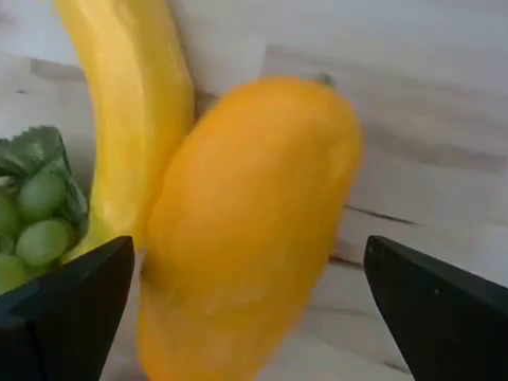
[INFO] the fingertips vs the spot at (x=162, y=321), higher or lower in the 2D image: higher
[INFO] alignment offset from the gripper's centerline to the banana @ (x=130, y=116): 4.2 cm left / 3.7 cm up
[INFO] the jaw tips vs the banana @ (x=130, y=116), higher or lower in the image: lower
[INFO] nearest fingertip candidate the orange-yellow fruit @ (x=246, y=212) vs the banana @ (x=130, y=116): the orange-yellow fruit
